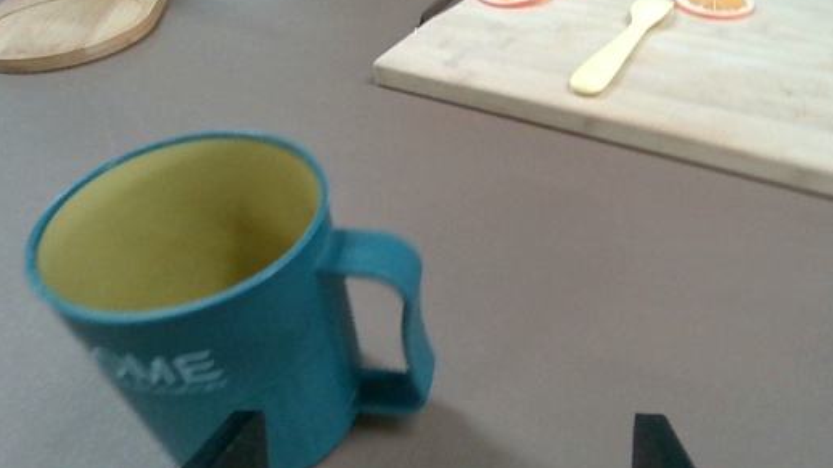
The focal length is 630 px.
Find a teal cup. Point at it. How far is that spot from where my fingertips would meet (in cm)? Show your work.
Where the fingertips would meet: at (449, 450), depth ≈ 16.4 cm
Teal cup: at (196, 262), depth ≈ 23.3 cm
Ahead = object depth − fingertip depth = 23.3 − 16.4 = 6.9 cm
Right of the fingertips ≈ -9.9 cm
Down from the fingertips ≈ -4.4 cm
Total distance = √(ahead² + right² + down²) = √(6.9² + (-9.9)² + (-4.4)²) = 12.8 cm
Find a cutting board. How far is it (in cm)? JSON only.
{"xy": [803, 94], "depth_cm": 37.1}
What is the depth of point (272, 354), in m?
0.175
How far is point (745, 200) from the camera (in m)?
0.324
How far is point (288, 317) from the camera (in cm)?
17.2
